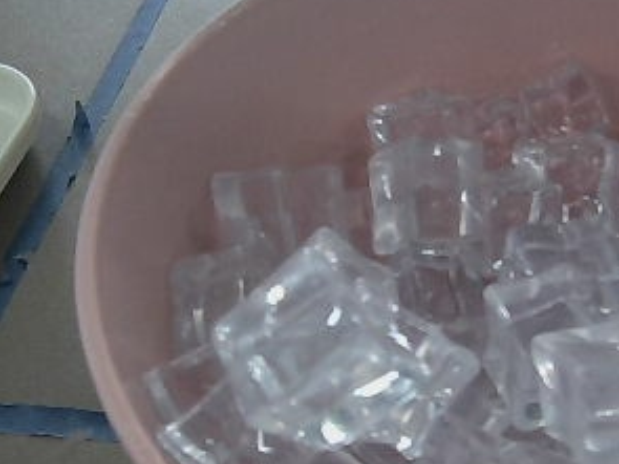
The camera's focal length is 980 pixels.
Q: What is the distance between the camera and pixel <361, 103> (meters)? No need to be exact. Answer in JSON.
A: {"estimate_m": 0.25}
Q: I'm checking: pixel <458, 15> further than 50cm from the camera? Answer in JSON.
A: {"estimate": false}
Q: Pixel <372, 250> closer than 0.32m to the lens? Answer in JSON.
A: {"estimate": true}
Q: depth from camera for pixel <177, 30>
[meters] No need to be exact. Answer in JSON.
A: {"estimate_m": 0.40}
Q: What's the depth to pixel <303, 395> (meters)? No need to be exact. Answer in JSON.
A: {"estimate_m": 0.17}
